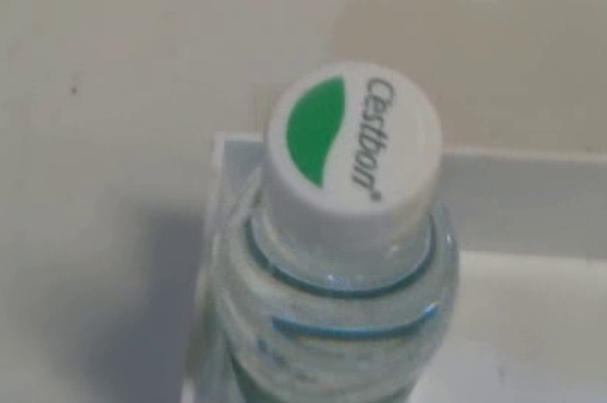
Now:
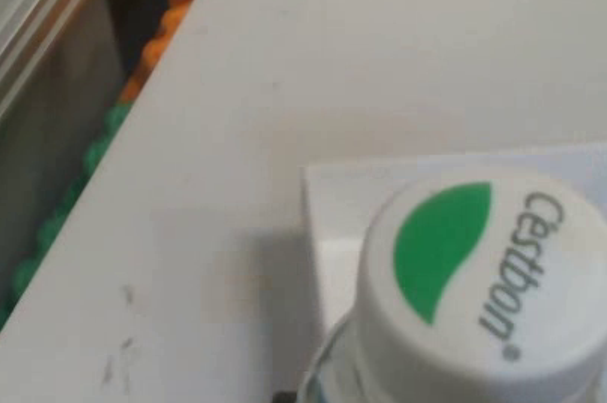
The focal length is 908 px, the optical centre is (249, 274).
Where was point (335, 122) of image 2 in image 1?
[342, 34]
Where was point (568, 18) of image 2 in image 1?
out of view
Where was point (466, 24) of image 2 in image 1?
out of view
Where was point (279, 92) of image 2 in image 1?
out of view
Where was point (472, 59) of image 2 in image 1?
out of view
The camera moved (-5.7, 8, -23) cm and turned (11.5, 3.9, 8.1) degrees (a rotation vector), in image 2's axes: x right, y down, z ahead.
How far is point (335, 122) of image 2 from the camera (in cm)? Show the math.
Same point in image 1: (342, 34)
Lens distortion: small
With the camera's turn undone = (342, 34) rotated by (-11.5, -3.9, -8.1) degrees = (257, 216)
Disparity in y = 216 - 122 = 94 px
Pixels from centre = 216 - 274 = -58 px
Depth = (focal length * move down - pixels from centre * move ahead) / disparity = (908 * 8 - (-58) * (-23)) / 94 = (7264 - 1334) / 94 = 5930 / 94 = 63.1 cm
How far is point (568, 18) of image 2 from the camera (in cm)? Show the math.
Same point in image 1: out of view, so can't triangulate
Estimated depth: about 68.8 cm
